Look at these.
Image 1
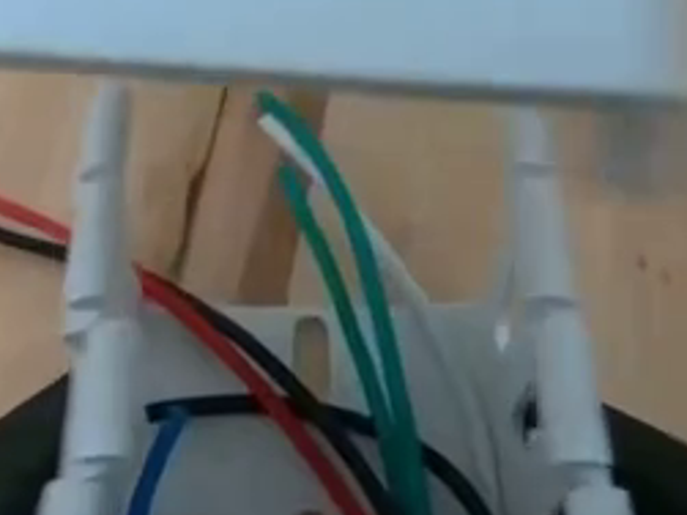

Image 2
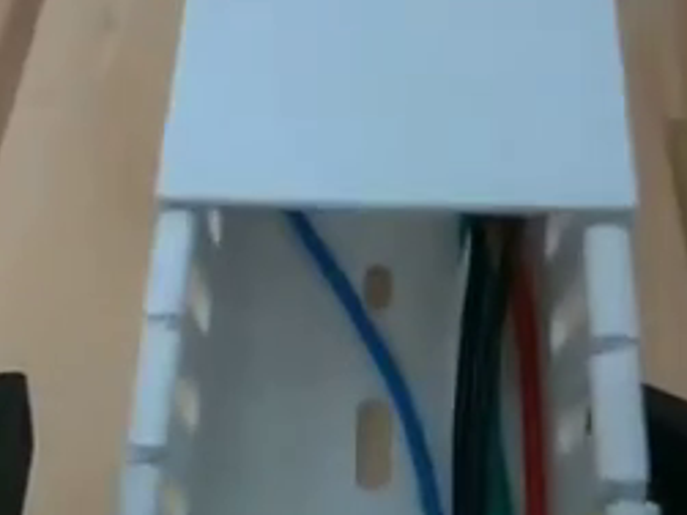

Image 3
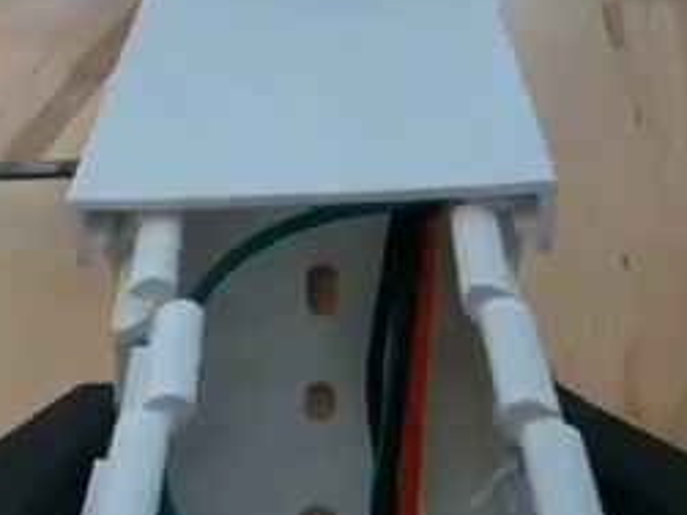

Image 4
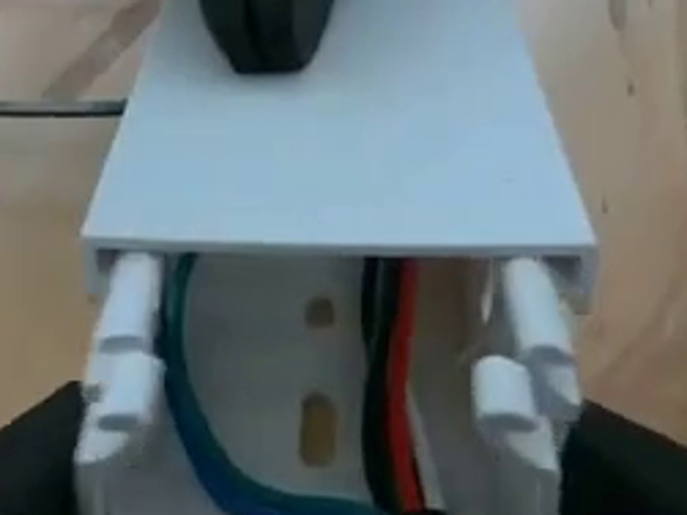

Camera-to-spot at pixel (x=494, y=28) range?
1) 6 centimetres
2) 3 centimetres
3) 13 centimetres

3)

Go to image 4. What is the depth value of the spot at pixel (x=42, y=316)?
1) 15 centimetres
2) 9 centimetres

1)

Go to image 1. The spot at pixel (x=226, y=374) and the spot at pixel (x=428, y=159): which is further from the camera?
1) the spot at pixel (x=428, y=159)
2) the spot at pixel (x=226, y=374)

1)

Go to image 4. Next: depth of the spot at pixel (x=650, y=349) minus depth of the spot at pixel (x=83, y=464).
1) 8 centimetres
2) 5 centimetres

1)

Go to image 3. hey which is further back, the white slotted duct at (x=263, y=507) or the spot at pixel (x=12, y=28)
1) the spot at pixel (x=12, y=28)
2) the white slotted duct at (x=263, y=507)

1)

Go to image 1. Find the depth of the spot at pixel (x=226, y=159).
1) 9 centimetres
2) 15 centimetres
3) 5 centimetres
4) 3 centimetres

2)

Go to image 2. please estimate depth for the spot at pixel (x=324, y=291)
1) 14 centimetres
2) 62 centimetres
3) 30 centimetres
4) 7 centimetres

1)

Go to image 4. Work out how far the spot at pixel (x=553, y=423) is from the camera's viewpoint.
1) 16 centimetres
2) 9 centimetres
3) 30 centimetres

2)

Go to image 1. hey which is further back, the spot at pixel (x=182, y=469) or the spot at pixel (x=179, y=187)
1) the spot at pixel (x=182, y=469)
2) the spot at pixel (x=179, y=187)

2)

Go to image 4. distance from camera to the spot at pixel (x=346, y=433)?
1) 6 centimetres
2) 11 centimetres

2)

